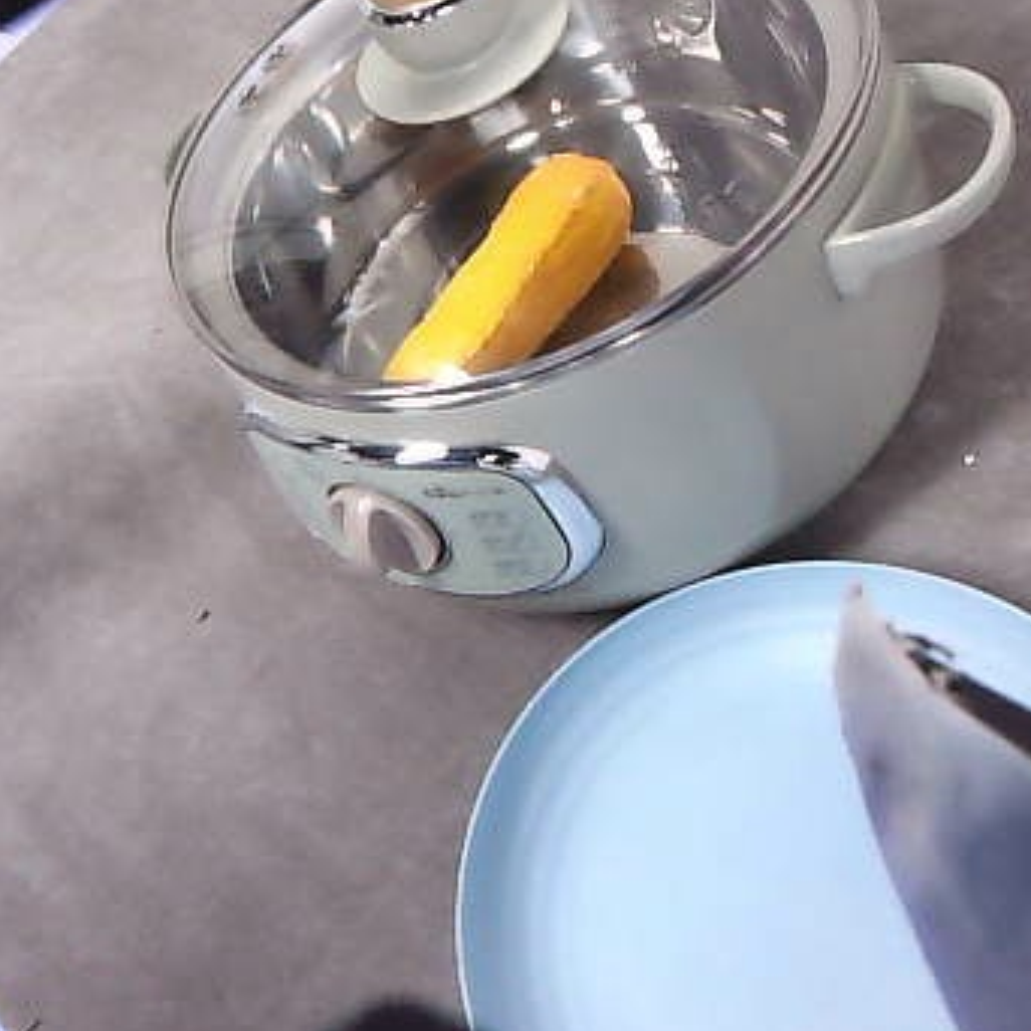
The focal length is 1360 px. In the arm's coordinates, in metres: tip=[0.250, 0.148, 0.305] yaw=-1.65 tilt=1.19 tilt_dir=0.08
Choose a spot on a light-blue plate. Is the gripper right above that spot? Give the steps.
Light-blue plate: at (718, 854)
Spot straight below the gripper: below the image
Error right in the image ≈ 0.003 m
Error up in the image ≈ 0.110 m
Image right, in the arm's axes = (cos(yaw), sin(yaw)) = (cos(-1.65), sin(-1.65)) = (-0.079, -0.997)
Image up, in the arm's axes = (-sin(yaw), cos(yaw)) = (0.997, -0.079)
Move = error right * image right + error up * image up = 0.003 * (-0.079, -0.997) + 0.110 * (0.997, -0.079) = (0.109, -0.012) m
Target = tip + move = (0.250, 0.148) + (0.109, -0.012) = (0.359, 0.136) m
Distance to move = sqrt(0.109^2 + (-0.012)^2) = 0.110 m
Lined up (within 0.02 m)? 0.110 >= 0.02, so no
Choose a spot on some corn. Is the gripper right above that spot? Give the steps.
Corn: at (513, 266)
Spot straight below the gripper: below the image
Error right in the image ≈ -0.022 m
Error up in the image ≈ 0.287 m
Image right, in the arm's axes = (cos(yaw), sin(yaw)) = (cos(-1.65), sin(-1.65)) = (-0.079, -0.997)
Image up, in the arm's axes = (-sin(yaw), cos(yaw)) = (0.997, -0.079)
Move = error right * image right + error up * image up = -0.022 * (-0.079, -0.997) + 0.287 * (0.997, -0.079) = (0.288, -0.001) m
Target = tip + move = (0.250, 0.148) + (0.288, -0.001) = (0.538, 0.147) m
Distance to move = sqrt(0.288^2 + (-0.001)^2) = 0.288 m
Lined up (within 0.02 m)? 0.288 >= 0.02, so no
